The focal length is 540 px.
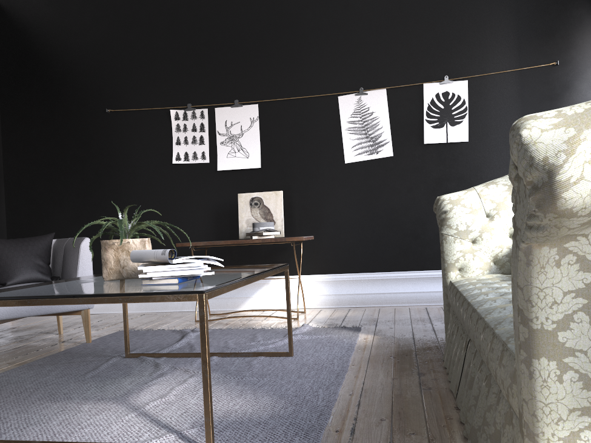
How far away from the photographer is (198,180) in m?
5.54

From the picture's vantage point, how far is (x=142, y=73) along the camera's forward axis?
223 inches

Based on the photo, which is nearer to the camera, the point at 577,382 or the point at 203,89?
the point at 577,382

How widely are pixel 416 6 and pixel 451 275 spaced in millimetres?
3051

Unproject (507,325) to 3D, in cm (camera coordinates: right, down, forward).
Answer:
(64, 32, 164)

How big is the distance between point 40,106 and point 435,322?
4714mm

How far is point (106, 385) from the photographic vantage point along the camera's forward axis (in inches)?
109

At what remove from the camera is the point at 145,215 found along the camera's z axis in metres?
5.65

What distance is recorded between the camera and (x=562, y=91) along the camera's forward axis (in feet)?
16.1

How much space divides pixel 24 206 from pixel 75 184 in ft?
2.18

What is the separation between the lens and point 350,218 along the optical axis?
207 inches

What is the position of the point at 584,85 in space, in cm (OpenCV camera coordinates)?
(259, -122, 488)

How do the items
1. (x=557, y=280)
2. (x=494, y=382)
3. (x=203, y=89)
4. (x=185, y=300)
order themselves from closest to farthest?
(x=557, y=280)
(x=494, y=382)
(x=185, y=300)
(x=203, y=89)

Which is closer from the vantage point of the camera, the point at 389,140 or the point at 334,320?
the point at 334,320

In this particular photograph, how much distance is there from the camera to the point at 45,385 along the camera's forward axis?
2.82m

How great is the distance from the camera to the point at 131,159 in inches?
224

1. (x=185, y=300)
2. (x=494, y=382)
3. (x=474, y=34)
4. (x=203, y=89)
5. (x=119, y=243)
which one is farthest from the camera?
(x=203, y=89)

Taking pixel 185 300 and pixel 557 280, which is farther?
pixel 185 300

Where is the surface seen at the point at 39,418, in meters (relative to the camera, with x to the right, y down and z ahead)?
(-1.10, 0.85, 2.28)

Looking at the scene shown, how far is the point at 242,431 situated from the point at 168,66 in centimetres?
449

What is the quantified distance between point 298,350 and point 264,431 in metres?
1.38

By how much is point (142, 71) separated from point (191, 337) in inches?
122

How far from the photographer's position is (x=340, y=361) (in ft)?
9.92
